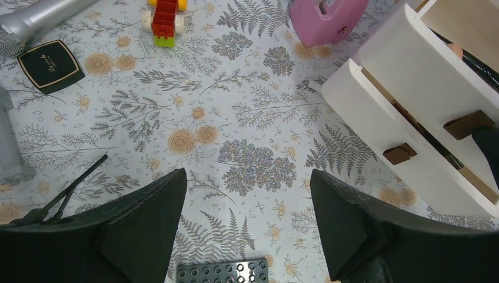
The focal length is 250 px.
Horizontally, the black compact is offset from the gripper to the left.
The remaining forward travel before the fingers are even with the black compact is 9.4 inches.
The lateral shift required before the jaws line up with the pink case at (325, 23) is 5.2 inches right.
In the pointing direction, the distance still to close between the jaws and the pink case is 14.2 inches.
